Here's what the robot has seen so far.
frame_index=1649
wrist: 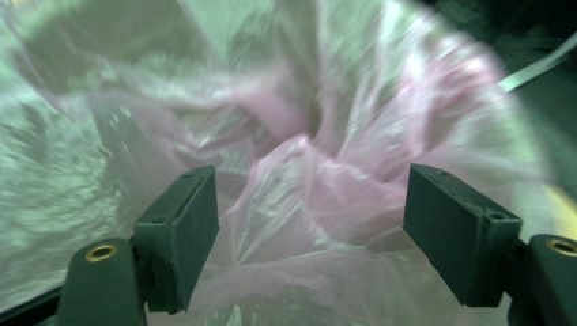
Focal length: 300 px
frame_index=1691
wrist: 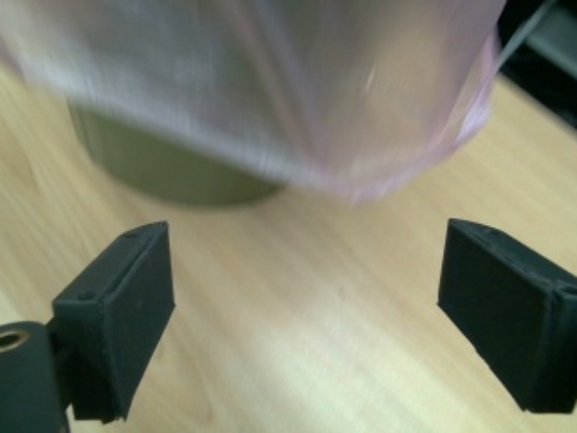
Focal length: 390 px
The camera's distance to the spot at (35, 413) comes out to 0.05 m.
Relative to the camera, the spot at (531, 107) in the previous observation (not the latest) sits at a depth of 1.36 m.
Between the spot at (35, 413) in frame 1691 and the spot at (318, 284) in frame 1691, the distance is 0.20 m.
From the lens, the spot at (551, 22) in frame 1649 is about 1.50 m away.
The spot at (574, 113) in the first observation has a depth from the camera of 1.39 m.
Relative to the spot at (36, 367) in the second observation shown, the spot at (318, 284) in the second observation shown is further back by 0.18 m.
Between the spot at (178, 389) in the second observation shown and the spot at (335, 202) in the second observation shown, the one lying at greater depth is the spot at (335, 202) in the second observation shown.
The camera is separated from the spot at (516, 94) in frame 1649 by 1.38 m.
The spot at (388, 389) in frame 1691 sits 0.21 m from the camera.
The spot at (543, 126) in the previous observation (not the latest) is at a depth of 1.32 m.
